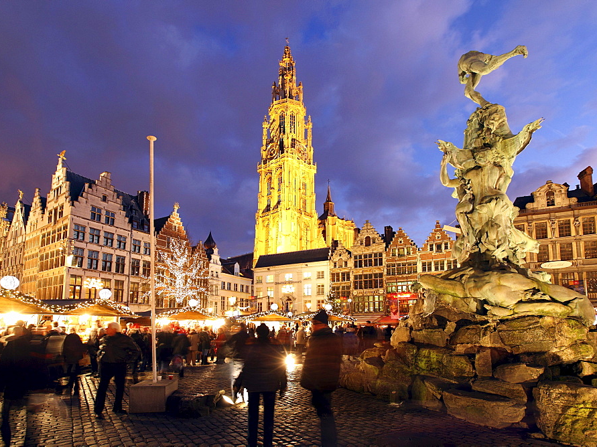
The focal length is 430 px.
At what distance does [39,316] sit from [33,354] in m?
23.2

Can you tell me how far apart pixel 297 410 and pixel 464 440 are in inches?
145

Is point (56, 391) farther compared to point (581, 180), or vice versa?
point (581, 180)

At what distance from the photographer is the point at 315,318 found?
21.7 ft

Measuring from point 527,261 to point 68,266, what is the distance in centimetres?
4129

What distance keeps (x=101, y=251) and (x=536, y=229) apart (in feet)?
136

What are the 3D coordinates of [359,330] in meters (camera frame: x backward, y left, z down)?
(-25.09, -3.55, 6.23)

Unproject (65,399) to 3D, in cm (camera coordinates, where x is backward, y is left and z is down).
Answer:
(-1061, 566, 430)

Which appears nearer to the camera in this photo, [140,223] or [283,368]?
[283,368]

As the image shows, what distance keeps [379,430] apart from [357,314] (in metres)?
45.6

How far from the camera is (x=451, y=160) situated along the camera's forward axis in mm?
13726

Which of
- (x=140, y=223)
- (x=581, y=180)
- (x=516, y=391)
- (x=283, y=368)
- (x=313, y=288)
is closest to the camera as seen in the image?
(x=283, y=368)

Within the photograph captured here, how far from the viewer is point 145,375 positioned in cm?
1554

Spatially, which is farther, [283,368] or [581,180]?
[581,180]

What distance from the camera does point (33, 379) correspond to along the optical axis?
7.05 meters

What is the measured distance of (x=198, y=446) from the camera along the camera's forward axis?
21.8ft

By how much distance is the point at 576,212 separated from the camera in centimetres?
3869

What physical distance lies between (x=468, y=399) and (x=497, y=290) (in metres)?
3.62

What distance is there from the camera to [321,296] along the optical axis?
5699 cm

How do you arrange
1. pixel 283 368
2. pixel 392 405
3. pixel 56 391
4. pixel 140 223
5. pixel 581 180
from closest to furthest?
pixel 283 368 < pixel 392 405 < pixel 56 391 < pixel 581 180 < pixel 140 223

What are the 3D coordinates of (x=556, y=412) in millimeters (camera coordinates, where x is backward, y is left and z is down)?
(-6701, -4039, 2965)

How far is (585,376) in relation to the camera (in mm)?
8400

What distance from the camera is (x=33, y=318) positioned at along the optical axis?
26508 millimetres
